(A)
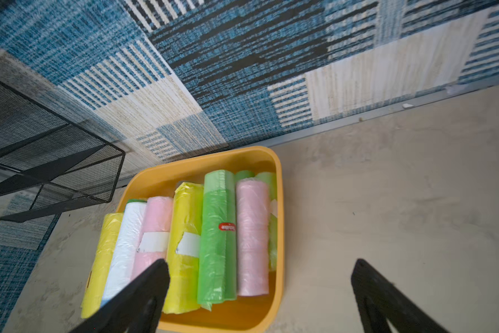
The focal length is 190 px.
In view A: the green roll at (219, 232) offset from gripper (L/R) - Left: 0.051 meters
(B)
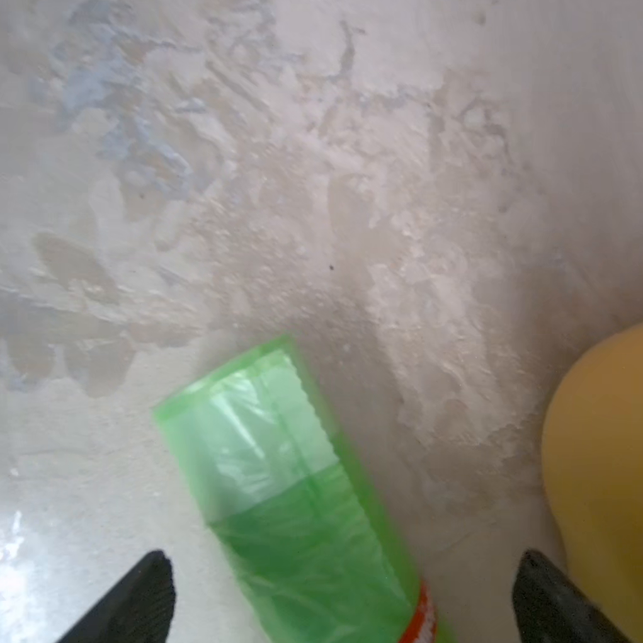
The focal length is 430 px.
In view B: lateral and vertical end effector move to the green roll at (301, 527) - Left: 0.011 meters; up: 0.002 meters
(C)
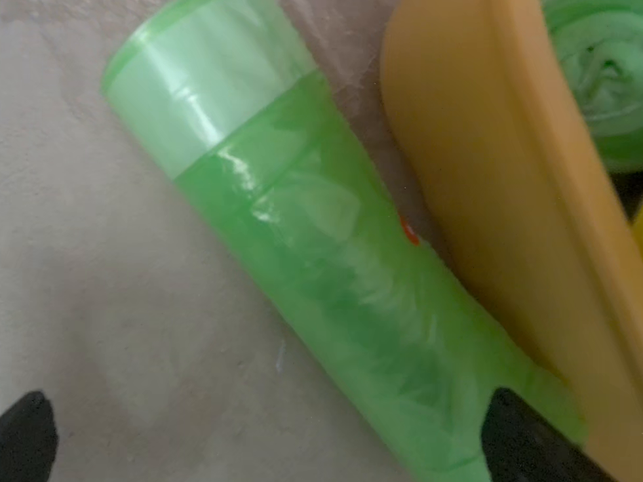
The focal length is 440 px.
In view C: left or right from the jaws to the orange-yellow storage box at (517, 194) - Right
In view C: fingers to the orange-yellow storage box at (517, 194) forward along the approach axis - 0.034 meters
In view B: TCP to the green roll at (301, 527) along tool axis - 0.014 meters
